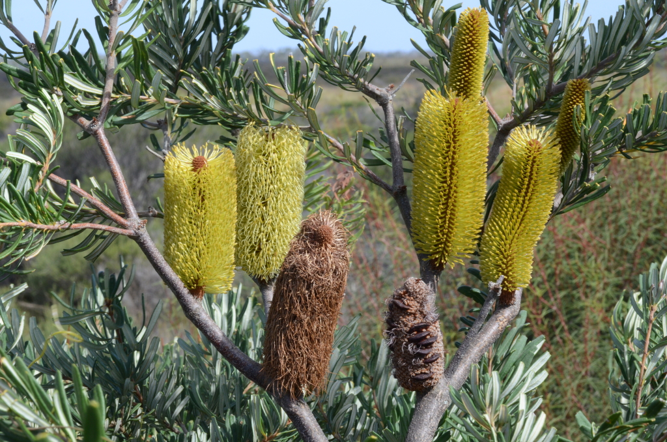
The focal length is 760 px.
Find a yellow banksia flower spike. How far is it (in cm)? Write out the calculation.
Pixel: (520, 208)
Opposite edges: (501, 302), (539, 130)
Size in the image = √((539 - 501)² + (302 - 130)²) = 176 px
Real size ≈ 15.9 cm
Distance from the camera = focal length × real size / size in the image = 760 × 15.9 / 176 = 68.7 cm
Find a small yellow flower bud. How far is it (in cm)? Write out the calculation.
Pixel: (469, 53)
Opposite edges: (464, 96), (475, 8)
Size in the image = √((475 - 464)² + (96 - 8)²) = 89 px
Real size ≈ 8.1 cm
Distance from the camera = focal length × real size / size in the image = 760 × 8.1 / 89 = 69.2 cm
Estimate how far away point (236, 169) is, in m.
0.741
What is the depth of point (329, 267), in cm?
66.0
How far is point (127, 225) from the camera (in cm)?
68.4
